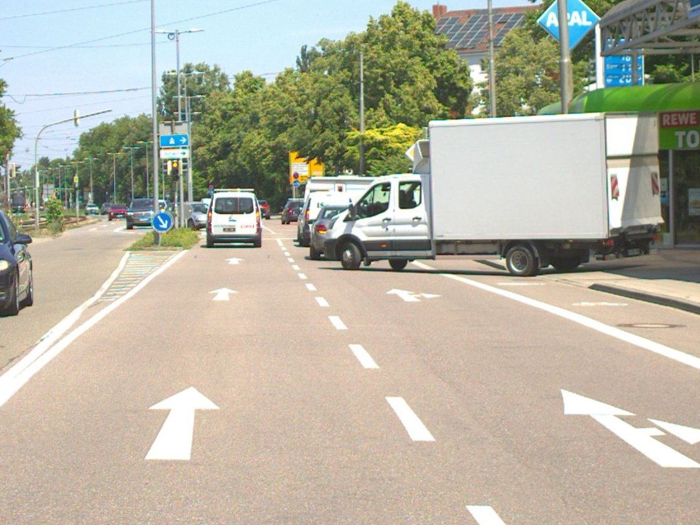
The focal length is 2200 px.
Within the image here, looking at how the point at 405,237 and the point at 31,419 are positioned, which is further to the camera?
the point at 405,237

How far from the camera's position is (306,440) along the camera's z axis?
543 inches

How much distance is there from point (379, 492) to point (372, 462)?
1.30 metres

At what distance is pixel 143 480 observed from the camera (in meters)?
11.8

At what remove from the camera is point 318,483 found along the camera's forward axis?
38.4 ft

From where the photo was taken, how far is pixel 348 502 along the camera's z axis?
11.0 metres

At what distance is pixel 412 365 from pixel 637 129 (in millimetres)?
26318

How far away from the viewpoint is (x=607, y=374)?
19317 millimetres

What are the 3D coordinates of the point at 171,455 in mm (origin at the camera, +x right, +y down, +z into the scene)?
(-1043, 1118, 12823)

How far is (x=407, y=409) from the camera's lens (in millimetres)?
15759

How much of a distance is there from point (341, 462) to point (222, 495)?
166cm

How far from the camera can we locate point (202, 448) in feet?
43.6

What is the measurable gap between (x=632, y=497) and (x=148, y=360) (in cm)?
955

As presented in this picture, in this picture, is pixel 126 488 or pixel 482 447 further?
pixel 482 447

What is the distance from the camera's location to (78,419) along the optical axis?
48.8 feet

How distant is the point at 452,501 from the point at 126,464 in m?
2.27

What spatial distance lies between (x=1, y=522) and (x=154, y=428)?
417cm

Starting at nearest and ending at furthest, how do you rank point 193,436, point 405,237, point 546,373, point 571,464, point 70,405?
point 571,464 < point 193,436 < point 70,405 < point 546,373 < point 405,237

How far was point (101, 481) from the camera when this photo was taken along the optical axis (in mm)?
11659

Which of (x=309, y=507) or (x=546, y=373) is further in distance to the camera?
(x=546, y=373)

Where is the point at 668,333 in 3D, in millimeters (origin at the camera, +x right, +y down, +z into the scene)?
(3615, 796, 25180)

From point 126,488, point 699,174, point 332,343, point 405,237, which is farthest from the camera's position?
point 699,174

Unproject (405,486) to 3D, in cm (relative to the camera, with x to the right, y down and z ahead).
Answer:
(29, 117, 1165)
